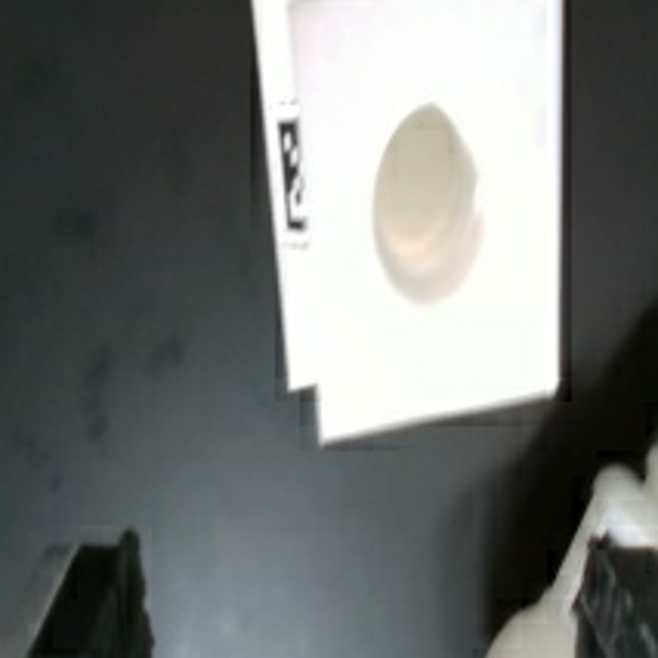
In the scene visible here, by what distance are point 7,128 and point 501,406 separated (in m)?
0.186

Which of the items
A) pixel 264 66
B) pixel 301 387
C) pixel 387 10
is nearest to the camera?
pixel 387 10

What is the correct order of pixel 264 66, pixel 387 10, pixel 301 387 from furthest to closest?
1. pixel 301 387
2. pixel 264 66
3. pixel 387 10

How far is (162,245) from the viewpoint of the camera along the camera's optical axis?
0.573 feet

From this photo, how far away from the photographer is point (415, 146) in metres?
0.113

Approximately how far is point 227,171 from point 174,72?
0.081ft

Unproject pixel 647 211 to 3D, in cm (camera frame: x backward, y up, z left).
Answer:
(-17.3, 2.3, -11.2)

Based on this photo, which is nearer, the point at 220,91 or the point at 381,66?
the point at 381,66

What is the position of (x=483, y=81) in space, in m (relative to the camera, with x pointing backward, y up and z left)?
(-0.104, 0.030, -0.033)

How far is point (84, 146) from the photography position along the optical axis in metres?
0.168

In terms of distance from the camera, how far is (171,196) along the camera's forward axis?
17.2cm

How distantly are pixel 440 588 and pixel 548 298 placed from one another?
0.362 ft

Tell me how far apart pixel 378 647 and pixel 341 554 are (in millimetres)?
30

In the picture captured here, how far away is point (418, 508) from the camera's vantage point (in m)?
0.195

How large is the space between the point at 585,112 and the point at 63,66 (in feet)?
0.579

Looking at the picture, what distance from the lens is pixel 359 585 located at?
20.1cm

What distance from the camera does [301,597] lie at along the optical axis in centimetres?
20.2

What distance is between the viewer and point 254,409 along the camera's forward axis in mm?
187

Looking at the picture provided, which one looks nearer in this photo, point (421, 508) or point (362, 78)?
point (362, 78)

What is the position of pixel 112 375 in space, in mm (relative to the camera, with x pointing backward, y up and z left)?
(-184, -10, 81)

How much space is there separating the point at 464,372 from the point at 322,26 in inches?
2.15

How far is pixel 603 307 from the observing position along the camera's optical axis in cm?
17.9

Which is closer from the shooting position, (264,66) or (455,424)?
(264,66)
